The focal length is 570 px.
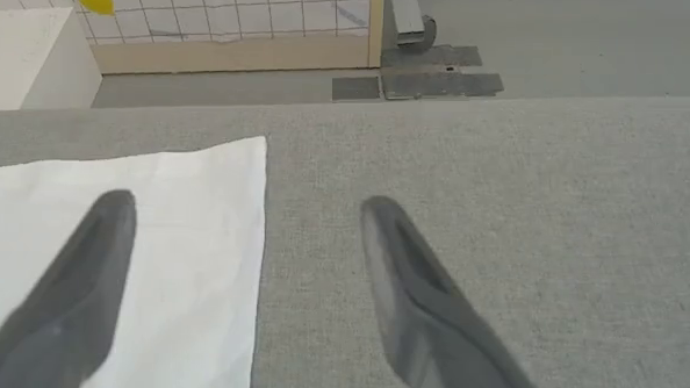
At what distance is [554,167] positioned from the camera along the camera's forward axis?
0.331 metres

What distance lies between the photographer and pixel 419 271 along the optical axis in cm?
9.3

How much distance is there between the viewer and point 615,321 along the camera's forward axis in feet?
0.893

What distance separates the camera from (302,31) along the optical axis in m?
0.818

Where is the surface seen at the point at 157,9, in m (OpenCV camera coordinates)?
(-0.268, -0.268, 0.786)

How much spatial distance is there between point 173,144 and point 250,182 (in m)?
0.061

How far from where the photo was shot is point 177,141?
0.336 metres

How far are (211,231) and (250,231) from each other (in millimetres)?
20

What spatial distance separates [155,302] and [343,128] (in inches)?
6.04

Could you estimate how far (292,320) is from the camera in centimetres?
26.4

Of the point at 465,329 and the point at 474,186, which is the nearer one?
the point at 465,329

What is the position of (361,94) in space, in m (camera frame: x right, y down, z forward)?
(0.024, -0.143, 0.839)

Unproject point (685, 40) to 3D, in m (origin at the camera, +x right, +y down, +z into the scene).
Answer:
(0.492, -0.227, 0.925)

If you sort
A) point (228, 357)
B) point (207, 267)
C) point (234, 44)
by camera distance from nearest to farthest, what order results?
point (228, 357) → point (207, 267) → point (234, 44)

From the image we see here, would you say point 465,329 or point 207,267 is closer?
point 465,329

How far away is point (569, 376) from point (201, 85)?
28.54 inches

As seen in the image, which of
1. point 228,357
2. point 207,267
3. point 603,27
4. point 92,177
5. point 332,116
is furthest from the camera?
point 603,27

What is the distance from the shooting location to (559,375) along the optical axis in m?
0.255

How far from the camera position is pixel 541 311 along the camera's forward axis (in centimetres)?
27.3

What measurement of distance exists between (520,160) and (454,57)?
58.9cm

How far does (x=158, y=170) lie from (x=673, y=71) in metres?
0.810

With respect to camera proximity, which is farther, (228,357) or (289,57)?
(289,57)

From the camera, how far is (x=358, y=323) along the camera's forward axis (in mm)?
264
